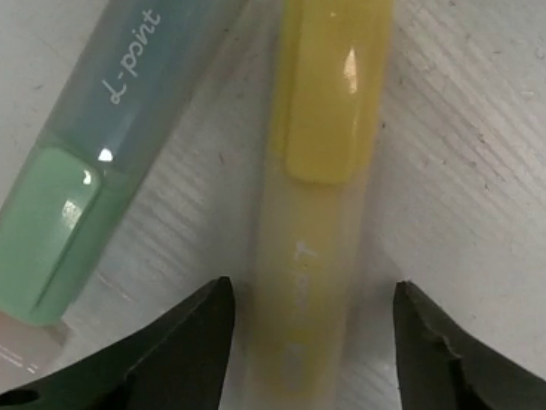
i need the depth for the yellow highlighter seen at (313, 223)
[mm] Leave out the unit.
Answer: 132
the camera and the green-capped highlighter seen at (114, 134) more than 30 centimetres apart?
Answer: no
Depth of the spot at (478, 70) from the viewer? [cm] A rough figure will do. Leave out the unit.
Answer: 13
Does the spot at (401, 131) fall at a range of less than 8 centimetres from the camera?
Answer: no
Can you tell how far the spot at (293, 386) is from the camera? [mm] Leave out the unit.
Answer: 146
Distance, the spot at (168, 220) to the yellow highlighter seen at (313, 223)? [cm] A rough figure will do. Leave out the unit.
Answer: 4
